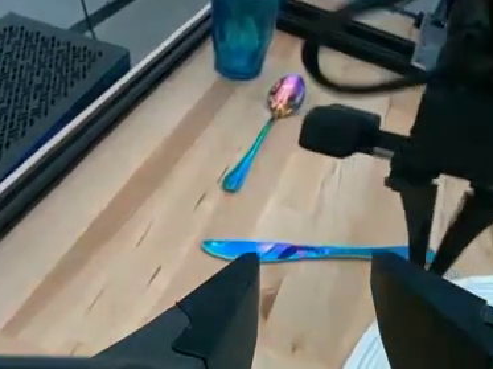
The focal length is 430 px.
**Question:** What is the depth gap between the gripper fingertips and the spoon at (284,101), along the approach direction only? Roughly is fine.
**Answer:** The spoon at (284,101) is 42 centimetres ahead.

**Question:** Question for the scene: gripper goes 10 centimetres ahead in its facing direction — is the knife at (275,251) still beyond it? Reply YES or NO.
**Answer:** YES.

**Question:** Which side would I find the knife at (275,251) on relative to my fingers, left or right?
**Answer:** Left, I think.

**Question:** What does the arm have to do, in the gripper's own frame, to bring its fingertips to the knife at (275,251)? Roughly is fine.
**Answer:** The gripper should go 2 centimetres to the left, 13 centimetres down and 26 centimetres forward.

